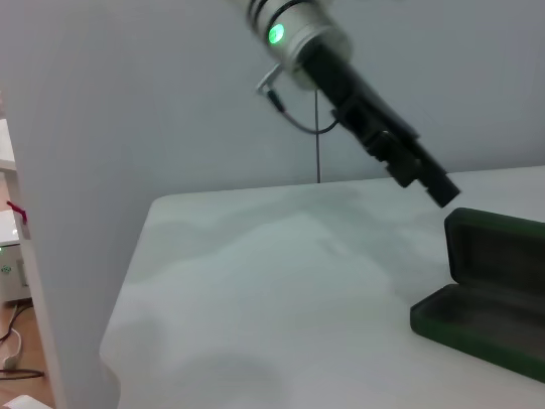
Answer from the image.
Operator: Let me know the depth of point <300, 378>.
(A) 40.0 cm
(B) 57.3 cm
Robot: A
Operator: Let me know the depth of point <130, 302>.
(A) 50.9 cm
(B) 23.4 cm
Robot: A
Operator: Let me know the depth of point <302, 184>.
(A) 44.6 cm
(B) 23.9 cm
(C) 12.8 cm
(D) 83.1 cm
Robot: D
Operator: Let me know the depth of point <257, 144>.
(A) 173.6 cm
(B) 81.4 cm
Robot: B
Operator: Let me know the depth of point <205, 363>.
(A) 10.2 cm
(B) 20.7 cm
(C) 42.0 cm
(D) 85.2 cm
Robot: C
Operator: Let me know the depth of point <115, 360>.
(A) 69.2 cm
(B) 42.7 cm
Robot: B
